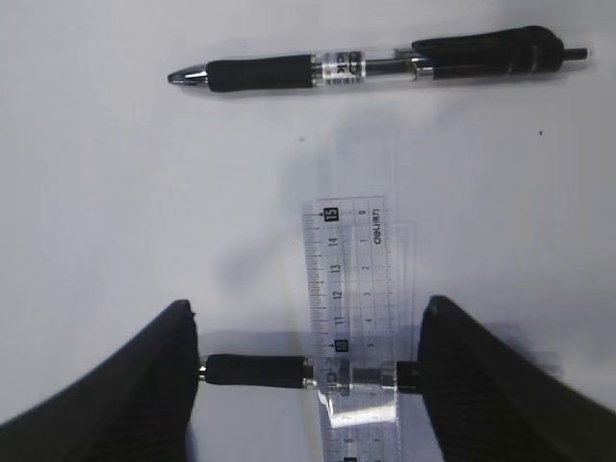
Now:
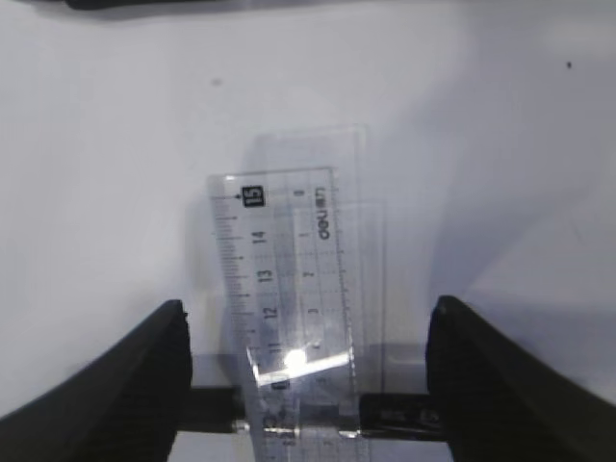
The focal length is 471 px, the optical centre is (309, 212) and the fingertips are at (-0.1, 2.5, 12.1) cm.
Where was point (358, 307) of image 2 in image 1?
[396, 296]
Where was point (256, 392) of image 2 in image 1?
[323, 354]
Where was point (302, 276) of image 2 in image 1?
[361, 269]
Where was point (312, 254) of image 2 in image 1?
[368, 254]
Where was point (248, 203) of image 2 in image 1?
[327, 219]
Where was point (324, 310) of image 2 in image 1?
[375, 293]
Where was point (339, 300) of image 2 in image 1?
[385, 286]
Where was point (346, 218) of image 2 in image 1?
[390, 232]
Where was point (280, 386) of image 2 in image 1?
[341, 349]
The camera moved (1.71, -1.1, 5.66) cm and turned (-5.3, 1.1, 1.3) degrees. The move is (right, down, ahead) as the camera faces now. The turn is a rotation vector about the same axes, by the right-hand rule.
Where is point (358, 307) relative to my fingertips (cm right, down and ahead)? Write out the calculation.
Same point in image 1: (396, 296)
Lens distortion: small
With the camera's turn undone = (396, 296) rotated by (5.3, -1.1, -1.3) degrees = (387, 250)
Shift in y = 250 - 307 = -57 px
Pixels from centre = 250 - 212 = 38 px
Depth = (focal length * move down - pixels from centre * move ahead) / shift = (471 * (-1.1) - 38 * 5.66) / (-57) = (-518.1 - 215.08) / (-57) = -733.18 / (-57) = 12.9 cm
Right of the camera = (x - centre x) * depth / focal length = (358 - 309) * 12.9 / 471 = 1.3 cm
Down from the camera = (y - centre y) * depth / focal length = (307 - 212) * 12.9 / 471 = 2.6 cm
Offset = (right, down, depth) - fingertips = (1.3, 2.6, 12.9) - (-0.1, 2.5, 12.1) = (1.4, 0.1, 0.8) cm
Between the fingers? maybe
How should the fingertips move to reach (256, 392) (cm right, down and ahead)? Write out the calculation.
Same point in image 1: (323, 354)
Lens distortion: small
With the camera's turn undone = (323, 354) rotated by (5.3, -1.1, -1.3) degrees = (316, 307)
Shift in y = 307 - 392 = -85 px
Pixels from centre = 307 - 212 = 95 px
Depth = (focal length * move down - pixels from centre * move ahead) / shift = (471 * (-1.1) - 95 * 5.66) / (-85) = (-518.1 - 537.7) / (-85) = -1055.8 / (-85) = 12.4 cm
Right of the camera = (x - centre x) * depth / focal length = (256 - 309) * 12.4 / 471 = -1.4 cm
Down from the camera = (y - centre y) * depth / focal length = (392 - 212) * 12.4 / 471 = 4.7 cm
Offset = (right, down, depth) - fingertips = (-1.4, 4.7, 12.4) - (-0.1, 2.5, 12.1) = (-1.3, 2.2, 0.3) cm
Between the fingers? no
